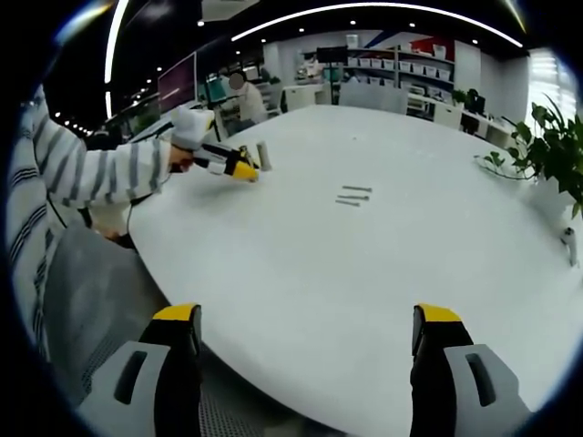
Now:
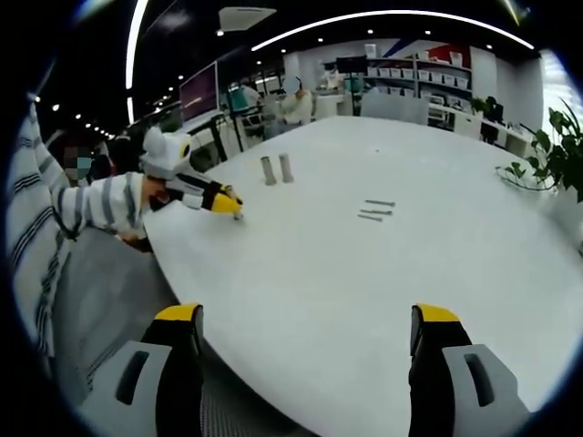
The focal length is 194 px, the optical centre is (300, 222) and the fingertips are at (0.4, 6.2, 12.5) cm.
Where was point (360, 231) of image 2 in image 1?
[339, 216]
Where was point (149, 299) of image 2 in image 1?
[135, 296]
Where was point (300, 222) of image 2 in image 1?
[279, 209]
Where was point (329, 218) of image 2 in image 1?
[307, 204]
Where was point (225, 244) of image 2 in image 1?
[209, 234]
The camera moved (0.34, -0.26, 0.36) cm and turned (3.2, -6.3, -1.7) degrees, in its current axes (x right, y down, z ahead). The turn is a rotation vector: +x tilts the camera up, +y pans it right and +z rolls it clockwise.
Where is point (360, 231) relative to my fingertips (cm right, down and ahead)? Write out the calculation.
Same point in image 1: (339, 216)
Lens distortion: small
With the camera's turn undone = (339, 216) rotated by (-3.2, 6.3, 1.7) degrees = (362, 228)
Parallax in y = 228 - 231 = -3 px, too small to triangulate
Estimated depth ≈ 27.0 cm
Right of the camera ≈ 8.6 cm
Down from the camera ≈ 1.3 cm
From the fingertips = (right, down, depth) - fingertips = (8.6, 1.3, 27.0) - (0.4, 6.2, 12.5) = (8.2, -4.9, 14.5) cm
Between the fingers? no
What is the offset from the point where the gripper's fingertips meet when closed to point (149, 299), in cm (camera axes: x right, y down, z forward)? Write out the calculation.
Same point in image 1: (135, 296)
Lens distortion: too large to triangulate
Estimated depth ≈ 20.7 cm
Right of the camera ≈ -22.6 cm
Down from the camera ≈ 11.5 cm
From the fingertips = (right, down, depth) - fingertips = (-22.6, 11.5, 20.7) - (0.4, 6.2, 12.5) = (-23.0, 5.3, 8.2) cm
Between the fingers? no
